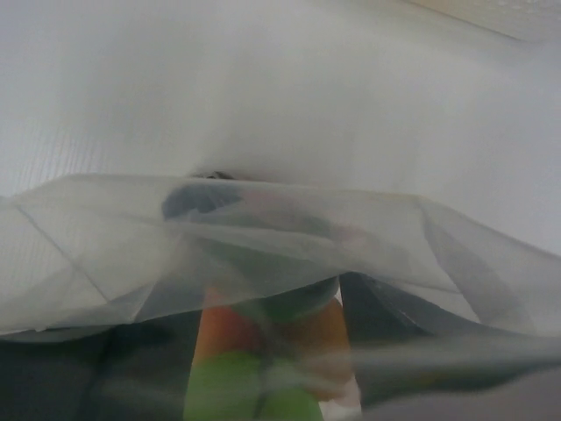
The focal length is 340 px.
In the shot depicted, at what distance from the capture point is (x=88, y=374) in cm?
5.6

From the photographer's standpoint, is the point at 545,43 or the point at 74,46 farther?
the point at 545,43

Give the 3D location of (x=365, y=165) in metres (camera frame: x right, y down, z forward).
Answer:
(0.069, -0.039, 0.281)

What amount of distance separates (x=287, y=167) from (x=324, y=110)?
0.055 metres

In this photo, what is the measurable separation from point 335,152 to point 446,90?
0.107 metres

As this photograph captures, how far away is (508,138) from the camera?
0.289m

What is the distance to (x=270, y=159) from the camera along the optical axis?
0.274m

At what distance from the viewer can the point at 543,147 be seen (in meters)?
0.292

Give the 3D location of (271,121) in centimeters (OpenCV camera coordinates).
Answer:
(-0.7, -7.3, 27.3)

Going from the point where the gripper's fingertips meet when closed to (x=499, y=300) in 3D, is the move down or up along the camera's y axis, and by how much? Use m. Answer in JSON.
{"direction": "down", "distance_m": 0.052}

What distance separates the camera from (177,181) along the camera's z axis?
0.880 ft

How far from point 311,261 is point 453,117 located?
170mm

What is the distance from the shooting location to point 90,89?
0.854 ft

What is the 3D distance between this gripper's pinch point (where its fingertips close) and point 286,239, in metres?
0.122

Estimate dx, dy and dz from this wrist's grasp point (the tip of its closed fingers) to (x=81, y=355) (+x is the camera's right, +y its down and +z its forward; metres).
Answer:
(-0.028, 0.002, -0.095)

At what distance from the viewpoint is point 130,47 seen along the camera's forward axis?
261 mm

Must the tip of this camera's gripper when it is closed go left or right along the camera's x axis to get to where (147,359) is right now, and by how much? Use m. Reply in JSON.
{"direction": "left", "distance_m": 0.029}

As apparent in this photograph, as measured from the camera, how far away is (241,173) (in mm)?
273

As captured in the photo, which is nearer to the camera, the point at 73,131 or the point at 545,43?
the point at 73,131

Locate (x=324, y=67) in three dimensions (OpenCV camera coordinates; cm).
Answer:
(3.6, -11.6, 27.4)

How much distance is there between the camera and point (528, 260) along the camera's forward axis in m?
0.292

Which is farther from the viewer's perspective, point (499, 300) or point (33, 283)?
point (499, 300)

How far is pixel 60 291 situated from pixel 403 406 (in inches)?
10.34

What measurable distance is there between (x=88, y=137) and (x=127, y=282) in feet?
0.380

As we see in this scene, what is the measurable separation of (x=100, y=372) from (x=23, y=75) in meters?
0.287
